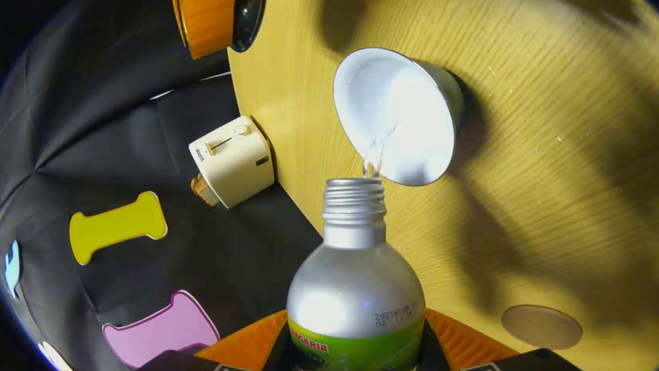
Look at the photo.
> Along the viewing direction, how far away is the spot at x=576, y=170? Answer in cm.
7.8 cm
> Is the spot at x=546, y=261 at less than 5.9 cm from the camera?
No
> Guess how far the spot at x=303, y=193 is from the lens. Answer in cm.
53.3 cm
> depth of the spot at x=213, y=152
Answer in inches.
19.5 in
